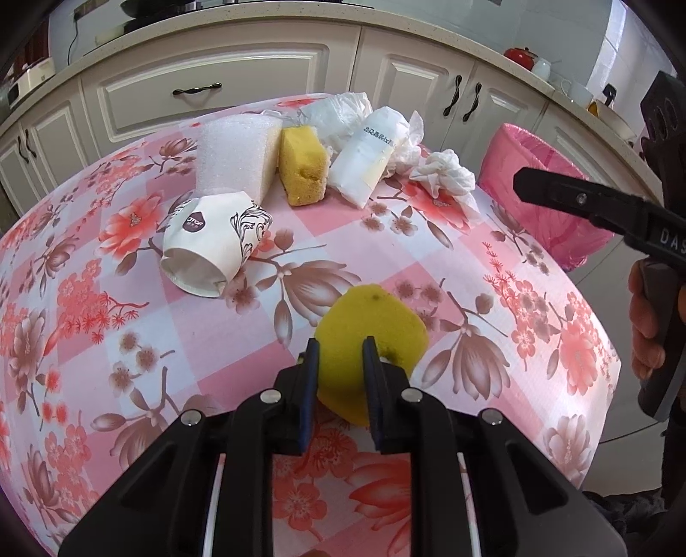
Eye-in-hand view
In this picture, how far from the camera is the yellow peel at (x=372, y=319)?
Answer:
12.6 cm
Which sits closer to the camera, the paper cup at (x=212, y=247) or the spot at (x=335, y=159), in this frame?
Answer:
the paper cup at (x=212, y=247)
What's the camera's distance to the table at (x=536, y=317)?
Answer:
18.7 cm
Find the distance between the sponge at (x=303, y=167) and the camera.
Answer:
17.4 cm
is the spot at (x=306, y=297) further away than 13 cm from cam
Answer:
yes
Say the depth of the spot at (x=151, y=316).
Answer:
13.9 cm
